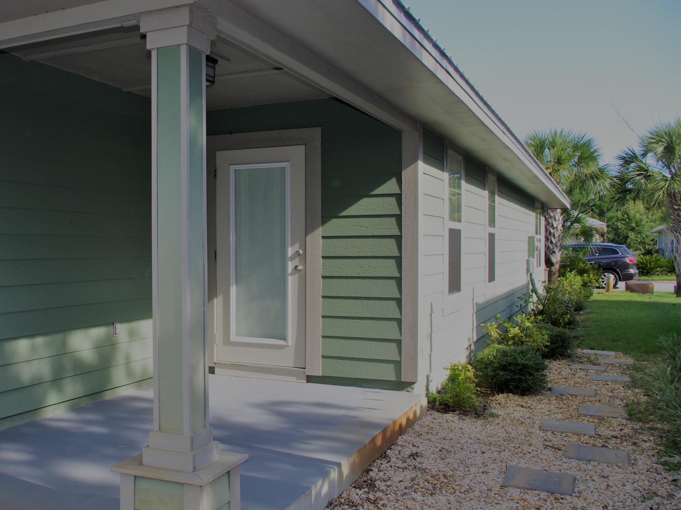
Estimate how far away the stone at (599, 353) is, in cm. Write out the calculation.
Opposite edges: (582, 351), (616, 354)
True size ≈ 46.0 cm
Size in pixels = √((616 − 582)² + (354 − 351)²) = 34 px
Focal length ≈ 620 px
Depth = focal length × true size / size in pixels = 620 × 46.0 / 34 = 838.8 cm
